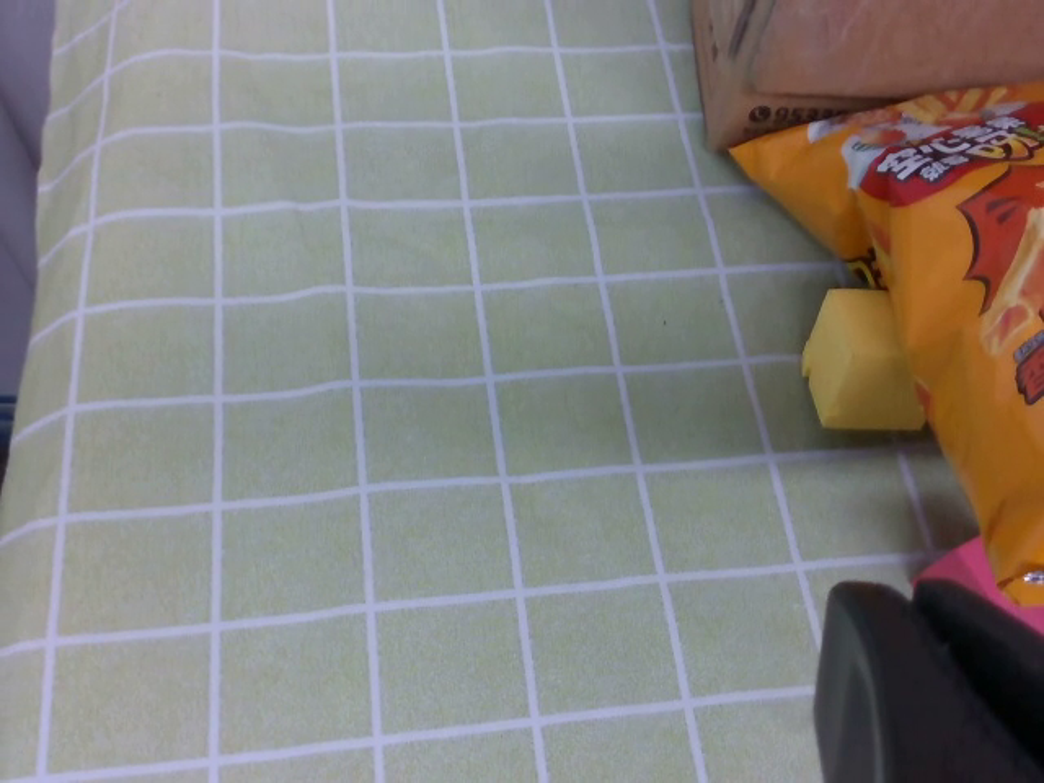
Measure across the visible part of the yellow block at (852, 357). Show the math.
Physical size ≈ 5.2 cm
Edges: (832, 289), (874, 430)
Apparent size = sqrt((874 - 832)^2 + (430 - 289)^2) = 147 px
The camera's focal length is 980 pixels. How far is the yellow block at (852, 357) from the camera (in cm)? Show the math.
Depth = focal length * physical size / apparent size = 980 * 5.2 / 147 = 34.7 cm
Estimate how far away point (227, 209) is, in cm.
39.0
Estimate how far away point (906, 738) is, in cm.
7.9
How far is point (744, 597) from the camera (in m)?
0.33
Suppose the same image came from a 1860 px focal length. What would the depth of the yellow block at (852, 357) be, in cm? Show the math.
Depth = focal length * physical size / apparent size = 1860 * 5.2 / 147 = 65.8 cm
